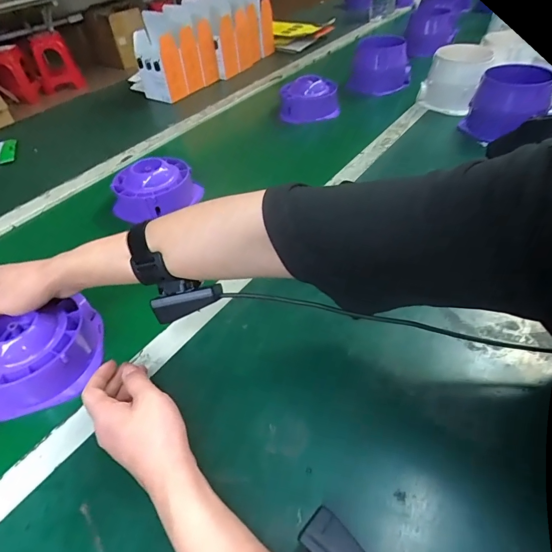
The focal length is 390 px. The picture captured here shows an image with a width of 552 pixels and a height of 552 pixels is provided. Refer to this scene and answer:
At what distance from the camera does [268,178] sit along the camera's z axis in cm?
121.4

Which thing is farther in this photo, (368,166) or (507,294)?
(368,166)

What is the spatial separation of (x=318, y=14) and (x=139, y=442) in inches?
80.00

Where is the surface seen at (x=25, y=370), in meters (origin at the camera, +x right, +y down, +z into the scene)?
(-0.253, 0.095, 0.389)

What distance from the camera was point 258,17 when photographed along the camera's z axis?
1.107m

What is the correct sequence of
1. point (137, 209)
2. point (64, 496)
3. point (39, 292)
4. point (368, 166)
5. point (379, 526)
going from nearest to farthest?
point (379, 526)
point (64, 496)
point (39, 292)
point (137, 209)
point (368, 166)

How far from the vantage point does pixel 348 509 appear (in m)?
0.313

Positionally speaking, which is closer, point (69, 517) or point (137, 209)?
point (69, 517)

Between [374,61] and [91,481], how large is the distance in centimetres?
92.4

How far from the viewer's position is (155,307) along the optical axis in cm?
39.0

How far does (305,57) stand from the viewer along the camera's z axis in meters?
1.135

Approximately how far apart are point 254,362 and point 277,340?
0.117 ft

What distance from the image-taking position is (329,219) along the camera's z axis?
312mm

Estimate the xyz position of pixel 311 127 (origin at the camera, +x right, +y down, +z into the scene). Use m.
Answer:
(0.092, -0.388, 1.005)

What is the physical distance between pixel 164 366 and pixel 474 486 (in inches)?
12.37

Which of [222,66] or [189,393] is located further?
[222,66]

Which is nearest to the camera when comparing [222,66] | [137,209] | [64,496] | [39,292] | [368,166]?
[64,496]

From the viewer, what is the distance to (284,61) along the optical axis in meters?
1.106

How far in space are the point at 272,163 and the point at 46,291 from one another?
0.868m

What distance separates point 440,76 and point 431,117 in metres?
0.079

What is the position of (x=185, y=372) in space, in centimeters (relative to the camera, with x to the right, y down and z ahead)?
(-9.7, 10.4, 41.4)

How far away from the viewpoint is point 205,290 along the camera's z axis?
1.253 ft

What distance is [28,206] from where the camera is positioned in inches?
26.54
